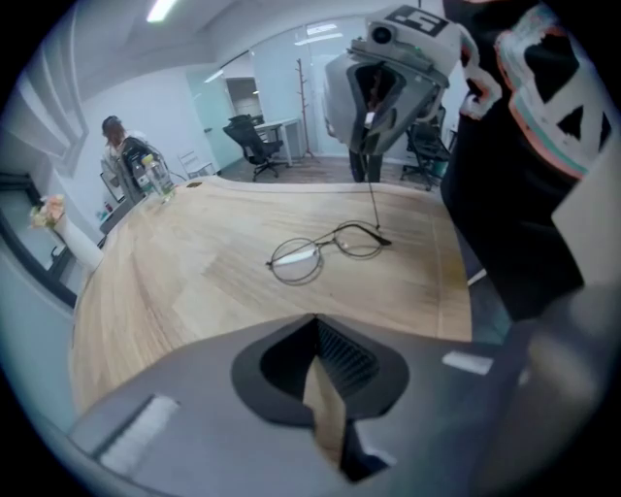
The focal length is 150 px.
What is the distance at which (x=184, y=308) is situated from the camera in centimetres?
12.8

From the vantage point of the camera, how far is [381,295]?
120mm

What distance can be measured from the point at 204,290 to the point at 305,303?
0.12 meters

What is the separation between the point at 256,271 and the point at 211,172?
3406 mm

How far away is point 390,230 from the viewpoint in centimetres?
16.9

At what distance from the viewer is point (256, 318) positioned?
0.389 feet

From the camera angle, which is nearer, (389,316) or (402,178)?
(389,316)

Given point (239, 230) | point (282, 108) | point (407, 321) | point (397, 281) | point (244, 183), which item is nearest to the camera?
point (407, 321)

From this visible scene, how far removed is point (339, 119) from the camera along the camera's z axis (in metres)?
0.09

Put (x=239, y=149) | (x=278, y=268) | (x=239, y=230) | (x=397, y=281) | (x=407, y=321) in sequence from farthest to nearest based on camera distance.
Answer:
(x=239, y=149)
(x=239, y=230)
(x=278, y=268)
(x=397, y=281)
(x=407, y=321)

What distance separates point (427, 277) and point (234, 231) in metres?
0.25

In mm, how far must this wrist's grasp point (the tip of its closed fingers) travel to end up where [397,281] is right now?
75

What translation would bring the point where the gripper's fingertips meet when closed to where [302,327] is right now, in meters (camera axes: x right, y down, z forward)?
(-0.016, 0.007, -0.015)

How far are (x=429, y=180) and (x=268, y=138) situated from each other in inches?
101.28

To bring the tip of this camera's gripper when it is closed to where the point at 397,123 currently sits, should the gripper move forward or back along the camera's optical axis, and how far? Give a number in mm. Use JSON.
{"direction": "back", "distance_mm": 38}

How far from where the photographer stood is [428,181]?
5.013ft

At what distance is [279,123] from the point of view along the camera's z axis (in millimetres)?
1844

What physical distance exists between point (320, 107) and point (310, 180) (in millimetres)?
1328

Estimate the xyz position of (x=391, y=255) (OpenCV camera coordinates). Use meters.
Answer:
(0.084, 0.014, 0.145)

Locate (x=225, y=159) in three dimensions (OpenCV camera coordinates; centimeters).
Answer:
(-196.6, -186.4, 276.6)

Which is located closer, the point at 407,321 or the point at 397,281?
the point at 407,321

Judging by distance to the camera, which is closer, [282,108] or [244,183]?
[244,183]

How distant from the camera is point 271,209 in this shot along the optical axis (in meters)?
0.23

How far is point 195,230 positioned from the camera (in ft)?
0.73

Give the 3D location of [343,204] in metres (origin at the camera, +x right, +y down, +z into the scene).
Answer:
(0.045, -0.057, 0.214)

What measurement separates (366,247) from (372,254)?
1.2cm

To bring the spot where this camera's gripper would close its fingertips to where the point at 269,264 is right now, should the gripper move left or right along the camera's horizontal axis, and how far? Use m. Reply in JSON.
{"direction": "left", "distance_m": 0.056}
